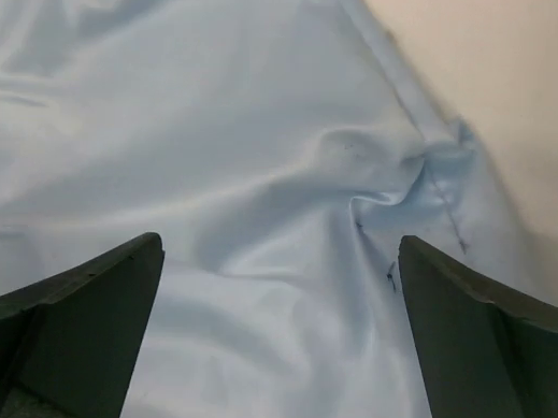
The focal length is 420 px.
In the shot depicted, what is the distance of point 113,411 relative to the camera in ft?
0.383

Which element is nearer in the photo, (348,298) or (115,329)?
(115,329)

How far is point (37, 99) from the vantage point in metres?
0.363

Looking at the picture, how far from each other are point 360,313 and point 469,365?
20.0cm

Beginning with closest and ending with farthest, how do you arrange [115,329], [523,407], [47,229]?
[523,407] < [115,329] < [47,229]

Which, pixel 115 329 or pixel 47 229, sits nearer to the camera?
pixel 115 329

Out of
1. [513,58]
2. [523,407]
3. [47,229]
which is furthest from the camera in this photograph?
[47,229]

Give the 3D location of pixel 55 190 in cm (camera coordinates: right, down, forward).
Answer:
(-18.8, -1.6, 36.1)

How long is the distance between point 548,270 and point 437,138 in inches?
4.18

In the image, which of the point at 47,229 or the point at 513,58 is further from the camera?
the point at 47,229

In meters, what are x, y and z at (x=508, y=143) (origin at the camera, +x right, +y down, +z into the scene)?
(0.144, -0.041, 0.256)

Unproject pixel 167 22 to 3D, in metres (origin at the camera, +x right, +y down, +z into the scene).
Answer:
(-0.086, -0.143, 0.319)

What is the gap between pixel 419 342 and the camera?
5.00 inches

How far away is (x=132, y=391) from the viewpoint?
343 millimetres

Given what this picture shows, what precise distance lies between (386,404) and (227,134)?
0.710 ft

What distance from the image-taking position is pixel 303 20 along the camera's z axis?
284 mm

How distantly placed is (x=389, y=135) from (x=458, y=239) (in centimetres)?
8.1

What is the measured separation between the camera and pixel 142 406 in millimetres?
344

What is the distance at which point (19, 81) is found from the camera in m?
0.367

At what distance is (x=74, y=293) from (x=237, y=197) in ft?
0.694

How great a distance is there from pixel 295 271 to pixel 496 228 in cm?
13.4

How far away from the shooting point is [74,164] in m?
0.353

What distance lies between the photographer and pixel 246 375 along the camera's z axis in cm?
31.5
